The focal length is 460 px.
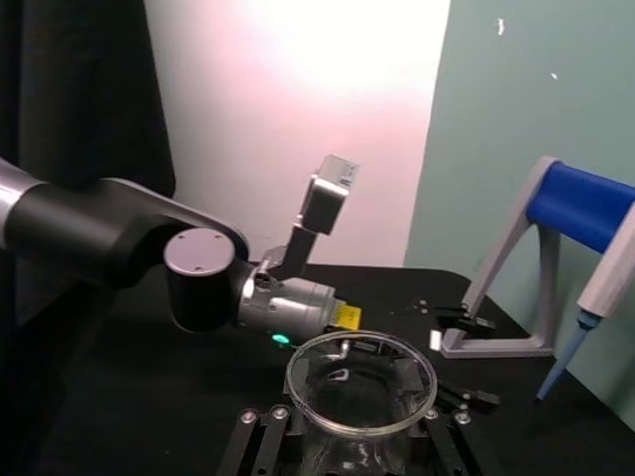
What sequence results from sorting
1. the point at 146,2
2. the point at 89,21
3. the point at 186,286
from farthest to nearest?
1. the point at 146,2
2. the point at 89,21
3. the point at 186,286

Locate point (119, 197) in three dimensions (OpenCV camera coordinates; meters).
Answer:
(-0.177, -0.036, 0.416)

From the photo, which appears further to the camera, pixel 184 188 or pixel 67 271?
pixel 184 188

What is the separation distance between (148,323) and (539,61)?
681 millimetres

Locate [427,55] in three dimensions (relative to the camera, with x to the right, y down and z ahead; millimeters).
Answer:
(243, -402, 1001)

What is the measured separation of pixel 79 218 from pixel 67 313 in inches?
27.31

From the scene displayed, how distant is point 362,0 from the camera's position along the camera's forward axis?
37.07 inches

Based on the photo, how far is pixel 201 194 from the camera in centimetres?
104.9

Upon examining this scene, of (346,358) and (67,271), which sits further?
(67,271)

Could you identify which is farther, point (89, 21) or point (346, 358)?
point (89, 21)

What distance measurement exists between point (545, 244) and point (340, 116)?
1.903ft

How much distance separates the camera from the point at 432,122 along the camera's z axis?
3.418 feet

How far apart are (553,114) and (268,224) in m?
0.654

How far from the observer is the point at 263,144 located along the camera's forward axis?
102.6 cm

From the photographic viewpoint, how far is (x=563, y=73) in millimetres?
640

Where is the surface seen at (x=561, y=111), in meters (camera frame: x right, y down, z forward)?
(0.348, -0.180, 0.643)

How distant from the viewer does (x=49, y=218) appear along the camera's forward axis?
0.387 meters

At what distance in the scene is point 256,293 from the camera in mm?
387

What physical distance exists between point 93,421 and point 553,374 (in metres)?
0.430

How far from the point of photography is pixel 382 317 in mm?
402

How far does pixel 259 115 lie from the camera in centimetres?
100.1

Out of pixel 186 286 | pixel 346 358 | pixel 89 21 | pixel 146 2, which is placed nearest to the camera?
pixel 346 358

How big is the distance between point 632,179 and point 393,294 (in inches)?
14.69
